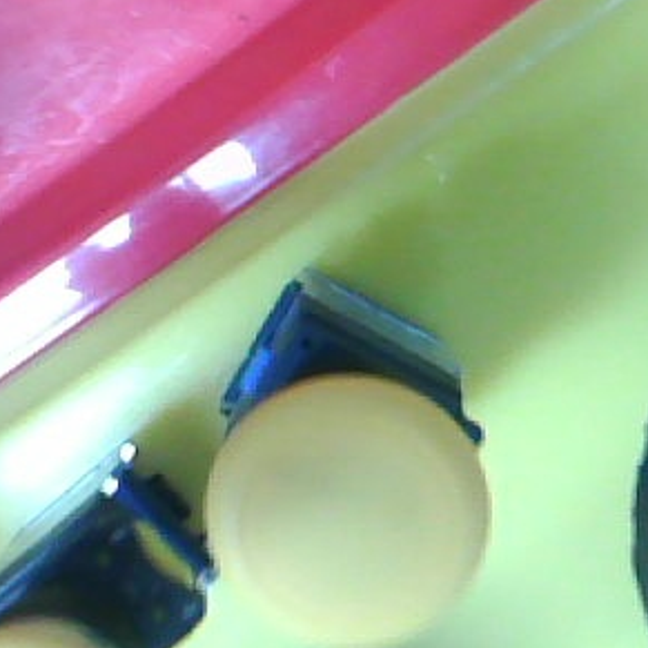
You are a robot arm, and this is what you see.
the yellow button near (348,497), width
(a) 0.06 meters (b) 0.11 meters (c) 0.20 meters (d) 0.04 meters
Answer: (d)
